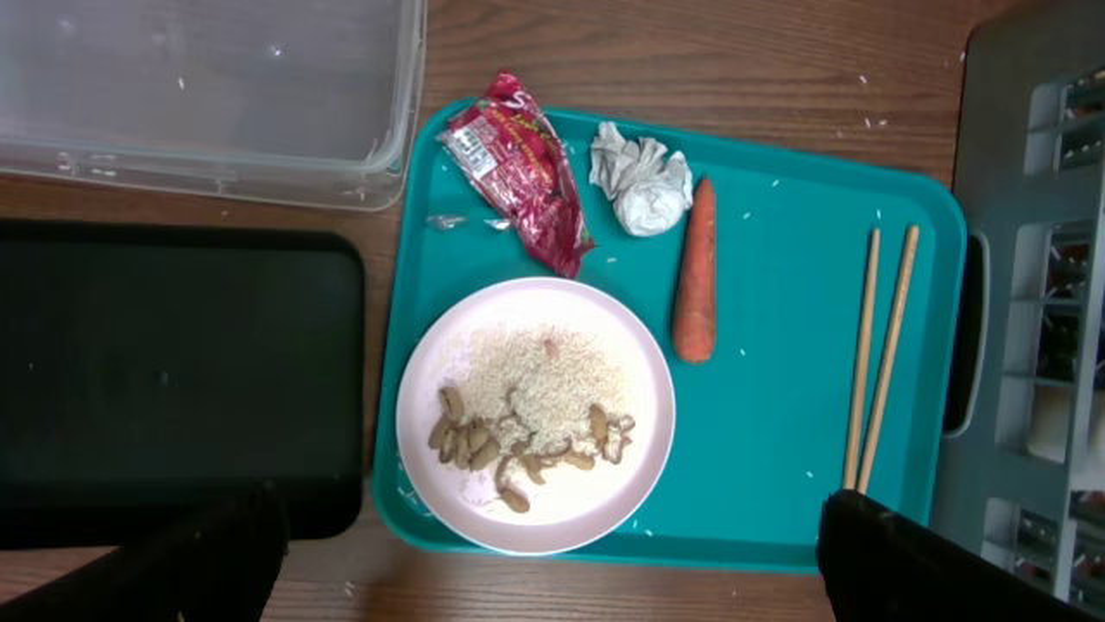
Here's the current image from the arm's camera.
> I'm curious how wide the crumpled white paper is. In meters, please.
0.070
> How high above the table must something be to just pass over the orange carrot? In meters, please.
0.027
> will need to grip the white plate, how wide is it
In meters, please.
0.187
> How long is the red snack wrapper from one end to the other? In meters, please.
0.120
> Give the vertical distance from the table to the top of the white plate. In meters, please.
0.019
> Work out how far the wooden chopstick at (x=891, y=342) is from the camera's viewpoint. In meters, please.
0.425
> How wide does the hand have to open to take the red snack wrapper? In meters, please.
0.058
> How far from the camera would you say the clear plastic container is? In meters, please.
0.363
